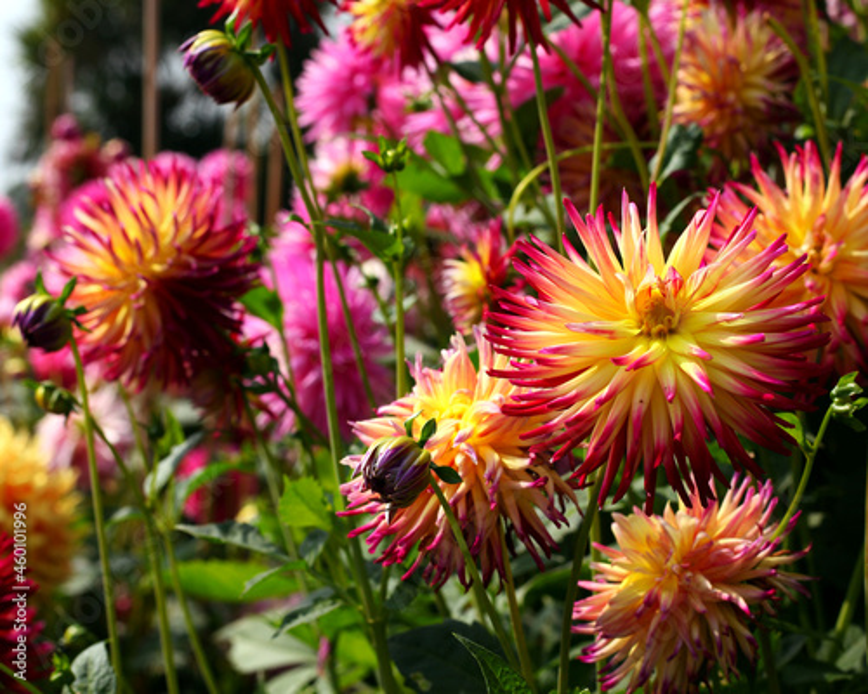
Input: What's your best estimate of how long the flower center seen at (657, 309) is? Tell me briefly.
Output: around 0.9 in
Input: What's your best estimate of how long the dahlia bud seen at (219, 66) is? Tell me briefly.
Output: around 1.5 in
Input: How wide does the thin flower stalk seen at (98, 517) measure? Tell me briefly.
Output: 0.2 in
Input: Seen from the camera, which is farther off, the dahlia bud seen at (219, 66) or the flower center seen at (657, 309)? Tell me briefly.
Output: The dahlia bud.
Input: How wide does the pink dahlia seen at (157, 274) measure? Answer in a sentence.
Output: I'd say 4.8 in.
